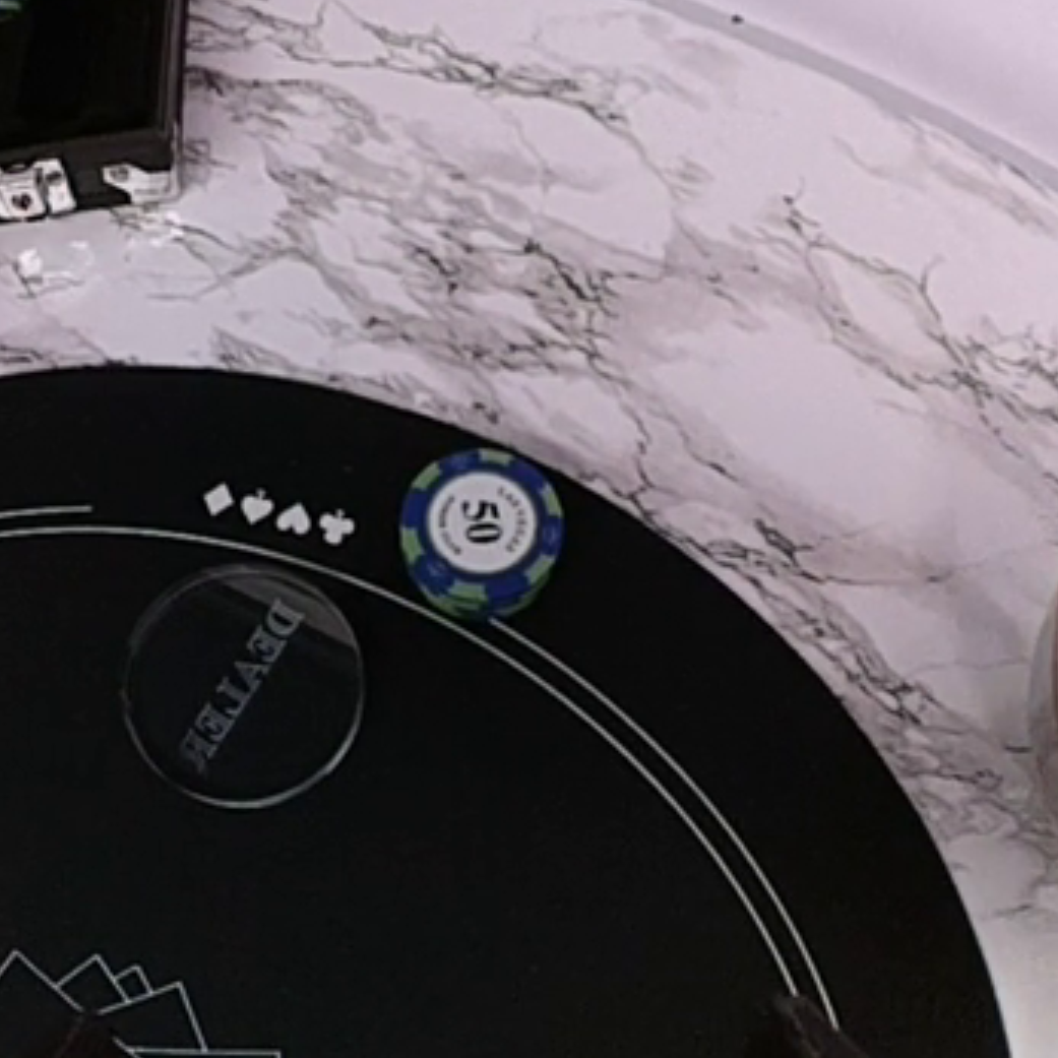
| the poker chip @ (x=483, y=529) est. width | 4 cm |
